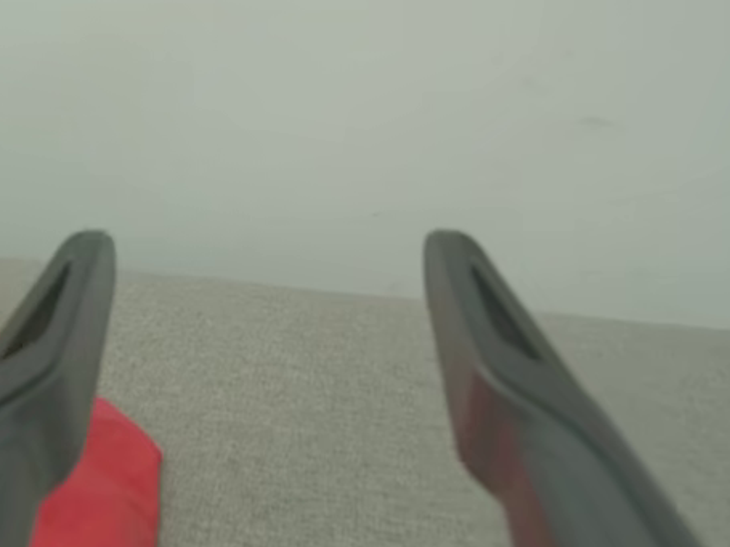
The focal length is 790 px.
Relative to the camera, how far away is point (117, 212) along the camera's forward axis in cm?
67.9

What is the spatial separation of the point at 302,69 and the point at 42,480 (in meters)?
0.568

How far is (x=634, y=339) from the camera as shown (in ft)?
1.533

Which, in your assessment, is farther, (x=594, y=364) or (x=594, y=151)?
(x=594, y=151)

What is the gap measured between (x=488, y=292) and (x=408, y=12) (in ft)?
1.756

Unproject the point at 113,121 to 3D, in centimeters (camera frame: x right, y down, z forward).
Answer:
(-21.6, -13.1, 64.4)

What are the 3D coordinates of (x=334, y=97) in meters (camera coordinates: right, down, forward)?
(-0.025, -0.143, 0.625)

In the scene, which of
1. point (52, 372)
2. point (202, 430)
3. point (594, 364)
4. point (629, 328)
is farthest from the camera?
point (629, 328)

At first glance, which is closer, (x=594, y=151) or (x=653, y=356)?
(x=653, y=356)

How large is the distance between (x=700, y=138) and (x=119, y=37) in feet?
1.521

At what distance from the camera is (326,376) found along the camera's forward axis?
1.289 ft

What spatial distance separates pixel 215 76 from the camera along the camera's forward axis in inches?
24.45

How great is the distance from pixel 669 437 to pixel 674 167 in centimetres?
31.7

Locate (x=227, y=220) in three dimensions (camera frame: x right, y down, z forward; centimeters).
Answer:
(-12.2, -4.7, 67.9)

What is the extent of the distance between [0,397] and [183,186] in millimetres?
609

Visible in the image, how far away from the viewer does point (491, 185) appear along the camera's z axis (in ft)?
2.129

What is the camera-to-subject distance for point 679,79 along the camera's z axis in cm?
60.3

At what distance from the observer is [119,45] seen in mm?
614

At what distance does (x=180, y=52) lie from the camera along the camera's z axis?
0.614 m

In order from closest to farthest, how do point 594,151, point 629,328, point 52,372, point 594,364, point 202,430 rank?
point 52,372 < point 202,430 < point 594,364 < point 629,328 < point 594,151

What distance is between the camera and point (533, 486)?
7.7 cm

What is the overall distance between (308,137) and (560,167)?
20.2 cm
